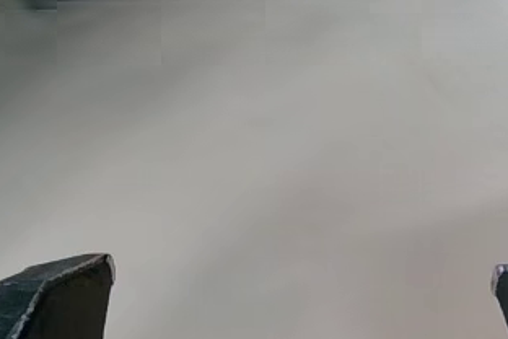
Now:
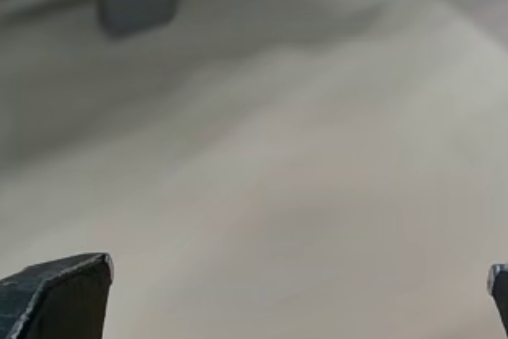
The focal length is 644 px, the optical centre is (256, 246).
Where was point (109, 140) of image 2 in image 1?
[44, 120]
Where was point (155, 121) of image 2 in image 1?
[92, 91]
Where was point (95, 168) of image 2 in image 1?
[31, 152]
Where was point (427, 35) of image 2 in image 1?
out of view
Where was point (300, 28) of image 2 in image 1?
out of view
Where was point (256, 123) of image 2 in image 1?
[202, 78]
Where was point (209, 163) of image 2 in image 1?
[154, 130]
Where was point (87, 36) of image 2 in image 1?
[9, 9]
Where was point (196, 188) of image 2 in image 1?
[142, 158]
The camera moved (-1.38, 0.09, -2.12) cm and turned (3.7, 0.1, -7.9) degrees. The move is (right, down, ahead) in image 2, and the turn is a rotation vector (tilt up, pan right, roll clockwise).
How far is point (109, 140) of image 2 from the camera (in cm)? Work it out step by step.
Same point in image 1: (44, 120)
Lens distortion: small
With the camera's turn undone = (44, 120) rotated by (-3.7, -0.1, 7.9) degrees = (62, 135)
Disparity in x = 62 - 109 = -47 px
Pixels from centre = 62 - 256 = -194 px
Depth = (focal length × move right - pixels from centre × move ahead) / disparity = (644 × (-1.38) - (-194) × (-2.12)) / (-47) = (-888.72 - 411.28) / (-47) = -1300 / (-47) = 27.7 cm
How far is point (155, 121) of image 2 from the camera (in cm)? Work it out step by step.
Same point in image 1: (92, 91)
Lens distortion: small
With the camera's turn undone = (92, 91) rotated by (-3.7, -0.1, 7.9) degrees = (113, 113)
Disparity in x = 113 - 155 = -42 px
Pixels from centre = 113 - 256 = -143 px
Depth = (focal length × move right - pixels from centre × move ahead) / disparity = (644 × (-1.38) - (-143) × (-2.12)) / (-42) = (-888.72 - 303.16) / (-42) = -1191.88 / (-42) = 28.4 cm
